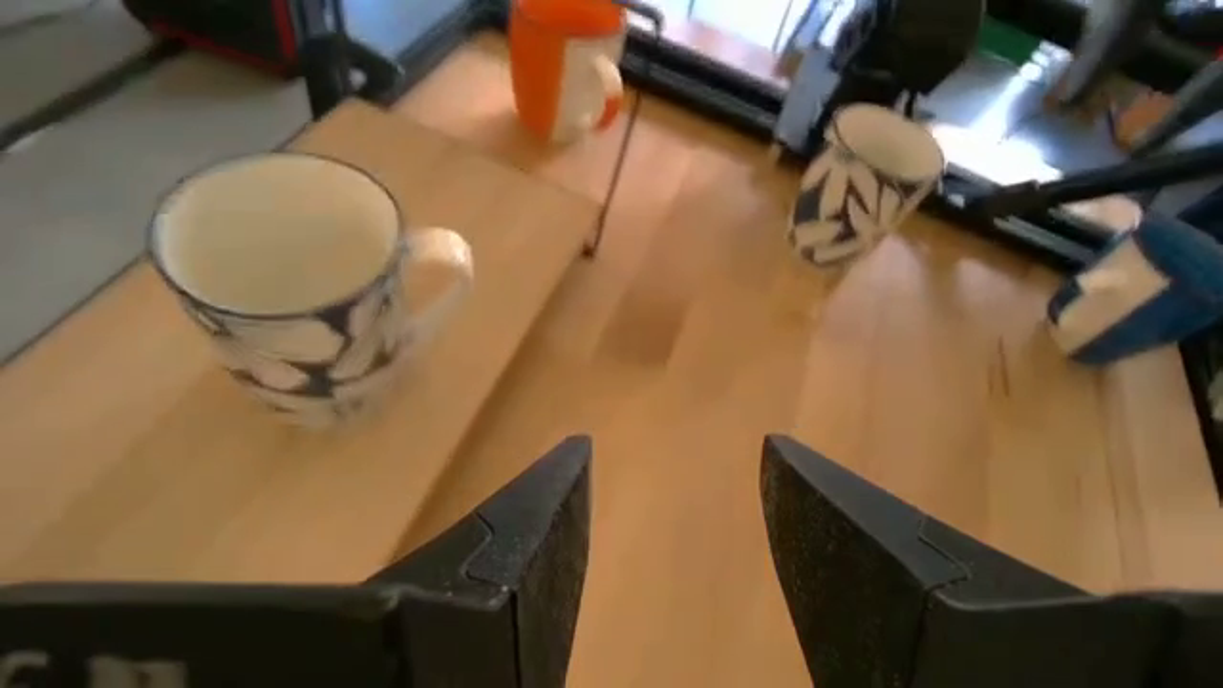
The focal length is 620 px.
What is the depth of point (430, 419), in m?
0.31
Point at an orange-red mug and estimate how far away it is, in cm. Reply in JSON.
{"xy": [566, 31], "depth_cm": 43.2}
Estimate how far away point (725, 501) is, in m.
0.37
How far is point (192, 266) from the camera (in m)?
0.23
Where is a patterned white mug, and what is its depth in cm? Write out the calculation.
Pixel: (281, 249)
Endpoints: (222, 354), (374, 180)
Span in the image = sqrt((374 - 222)**2 + (354 - 180)**2) = 231 px
True span ~ 8.8 cm
Depth = focal length * true span / span in the image = 620 * 8.8 / 231 = 23.6 cm
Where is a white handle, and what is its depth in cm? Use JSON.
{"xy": [440, 247], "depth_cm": 25.5}
